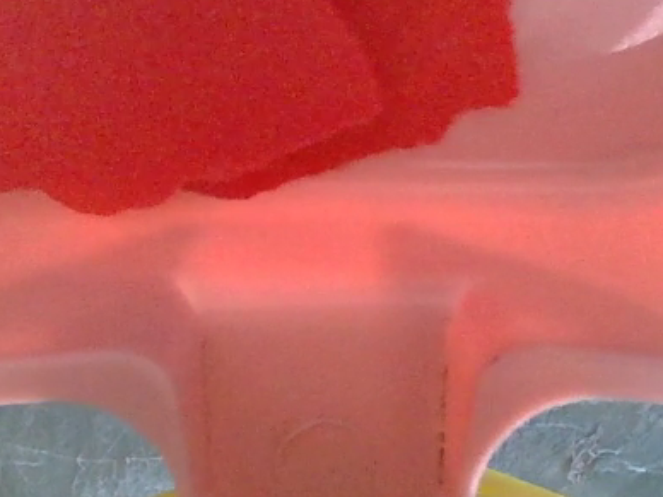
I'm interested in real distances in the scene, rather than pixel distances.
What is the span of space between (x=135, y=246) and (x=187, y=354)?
0.042 feet

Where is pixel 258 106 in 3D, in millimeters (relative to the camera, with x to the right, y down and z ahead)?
(-7, -14, 65)

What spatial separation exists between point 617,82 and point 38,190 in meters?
0.06

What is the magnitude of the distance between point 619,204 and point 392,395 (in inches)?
1.25

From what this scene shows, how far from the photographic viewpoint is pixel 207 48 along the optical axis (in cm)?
6.3

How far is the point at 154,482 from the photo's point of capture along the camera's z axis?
0.12m

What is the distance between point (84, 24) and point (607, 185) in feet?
0.18

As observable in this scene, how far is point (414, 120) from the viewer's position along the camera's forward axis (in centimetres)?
7.0

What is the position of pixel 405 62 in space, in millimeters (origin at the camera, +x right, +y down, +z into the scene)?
(7, -19, 67)

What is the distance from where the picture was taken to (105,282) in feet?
0.21

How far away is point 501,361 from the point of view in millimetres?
62

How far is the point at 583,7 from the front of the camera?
2.91 inches

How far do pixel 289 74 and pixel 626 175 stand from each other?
0.125 feet

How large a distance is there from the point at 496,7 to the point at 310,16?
0.02m

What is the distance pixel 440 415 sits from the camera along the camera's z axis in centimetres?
6.4

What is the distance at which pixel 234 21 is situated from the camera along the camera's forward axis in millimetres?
63

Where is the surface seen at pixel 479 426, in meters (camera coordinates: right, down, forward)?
(0.013, 0.016, 0.061)

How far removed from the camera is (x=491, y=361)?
2.43 inches
